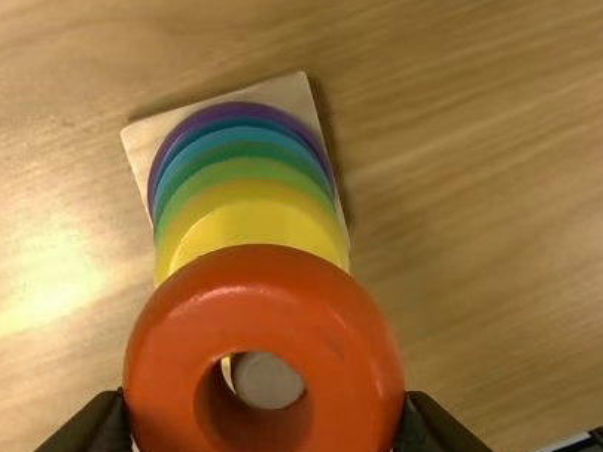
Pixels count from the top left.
Q: Would you say the spot at (52, 118) is behind the spot at (338, 403), depth-wise, from the camera's view? True or false?
A: True
Q: Would you say the spot at (6, 425) is behind the spot at (576, 365), depth-wise, from the camera's view? True or false?
A: False
Q: Would you say the spot at (451, 194) is behind the spot at (109, 30), depth-wise, from the camera's view? True or false?
A: True
Q: What's the range from the camera to the spot at (386, 180), in centimetres? Reply in plain English.
A: Depth: 28.6cm.
Q: how far the spot at (52, 118) from the spot at (386, 180)
Report lengths in centimetres. Reply in plain English.
A: It's about 15.8cm.
